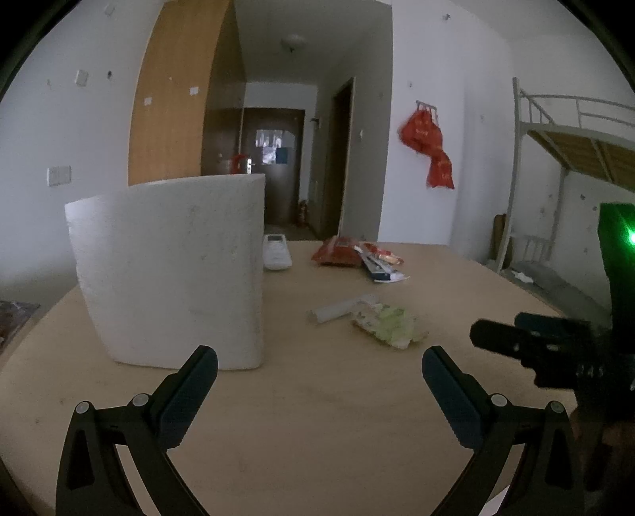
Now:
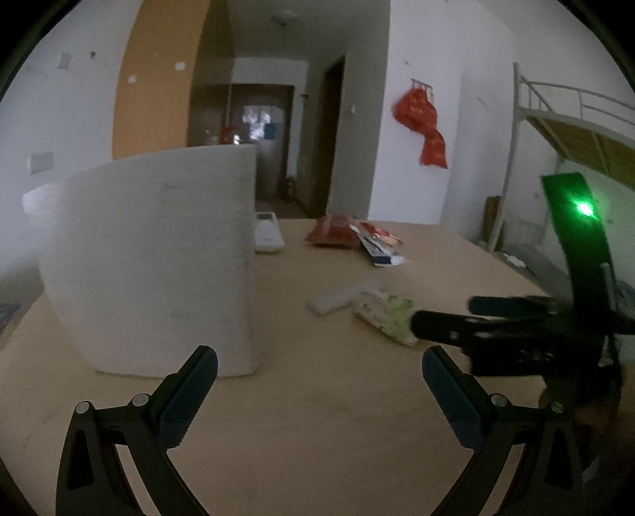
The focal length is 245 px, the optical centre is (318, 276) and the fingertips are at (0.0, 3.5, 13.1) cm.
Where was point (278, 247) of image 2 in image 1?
[286, 265]
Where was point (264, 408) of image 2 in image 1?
[263, 396]
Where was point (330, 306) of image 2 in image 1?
[329, 315]
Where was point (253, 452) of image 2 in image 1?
[250, 432]
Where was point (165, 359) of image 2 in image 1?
[181, 352]
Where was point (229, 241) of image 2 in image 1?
[239, 252]
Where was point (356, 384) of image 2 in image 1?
[348, 379]
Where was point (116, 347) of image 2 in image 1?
[140, 339]
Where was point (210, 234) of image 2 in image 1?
[225, 249]
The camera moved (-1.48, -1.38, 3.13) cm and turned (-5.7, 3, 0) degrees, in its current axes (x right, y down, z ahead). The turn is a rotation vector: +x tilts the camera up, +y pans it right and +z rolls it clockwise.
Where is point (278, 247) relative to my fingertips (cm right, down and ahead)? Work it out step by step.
In image 1: (286, 265)
Lens distortion: small
Without the rotation = (286, 265) rotated by (5.7, -3, 0) degrees = (272, 240)
Parallax in y = 240 - 247 = -7 px, too small to triangulate
Depth by eye ≈ 36.7 cm
Right of the camera = (x - centre x) * depth / focal length = (278 - 318) * 36.7 / 245 = -6.0 cm
Down from the camera = (y - centre y) * depth / focal length = (247 - 276) * 36.7 / 245 = -4.3 cm
Offset = (right, down, depth) - fingertips = (-6.0, -4.3, 36.7) - (0.0, 3.5, 13.1) = (-6.0, -7.8, 23.6) cm
Between the fingers? no
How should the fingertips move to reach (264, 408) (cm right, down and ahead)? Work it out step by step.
In image 1: (263, 396)
Lens distortion: large, but it has little effect on this depth
Without the rotation = (263, 396) rotated by (5.7, -3, 0) degrees = (252, 368)
Parallax in y = 368 - 408 = -40 px
Pixels from centre = 368 - 276 = 92 px
Depth = (focal length * move down - pixels from centre * move ahead) / parallax = (245 * (-1.38) - 92 * 3.13) / (-40) = (-338.1 - 287.96) / (-40) = -626.06 / (-40) = 15.7 cm
Right of the camera ≈ -3.9 cm
Down from the camera ≈ 9.7 cm
Offset = (right, down, depth) - fingertips = (-3.9, 9.7, 15.7) - (0.0, 3.5, 13.1) = (-3.9, 6.2, 2.6) cm
Between the fingers? no
